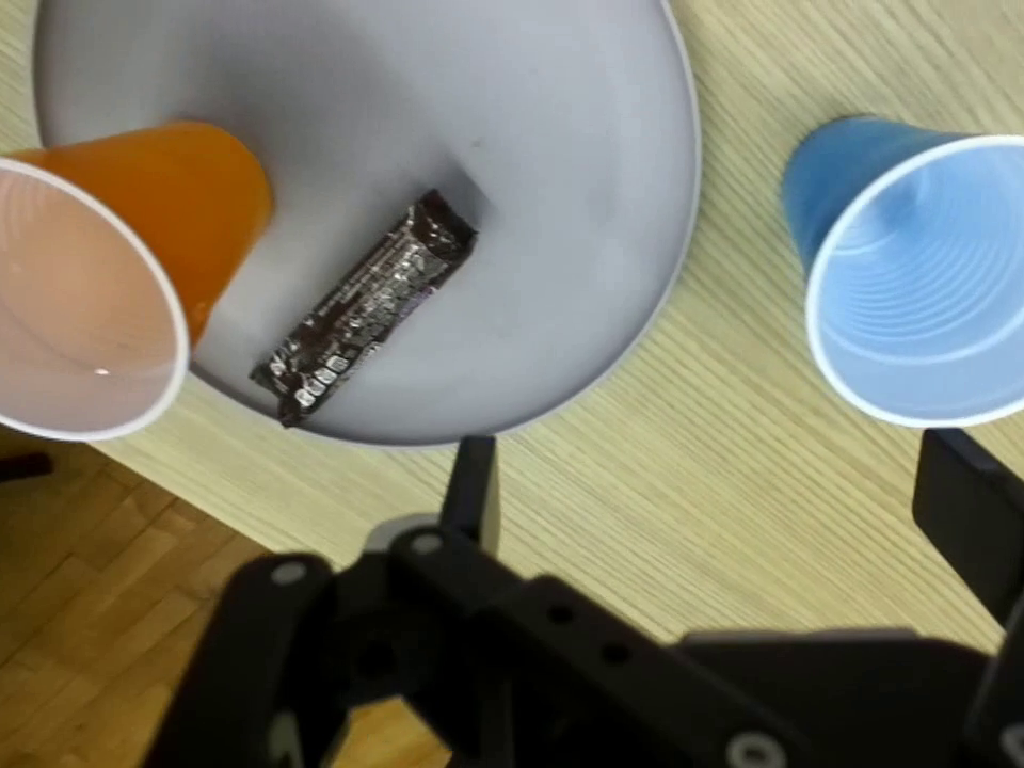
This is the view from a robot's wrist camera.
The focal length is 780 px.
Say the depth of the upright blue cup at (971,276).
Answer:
28.4cm.
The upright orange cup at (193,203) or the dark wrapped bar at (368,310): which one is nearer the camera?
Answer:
The upright orange cup.
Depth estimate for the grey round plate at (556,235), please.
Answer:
33.9cm.
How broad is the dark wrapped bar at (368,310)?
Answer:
3.0cm.
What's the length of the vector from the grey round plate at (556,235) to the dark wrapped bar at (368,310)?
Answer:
8.7cm.
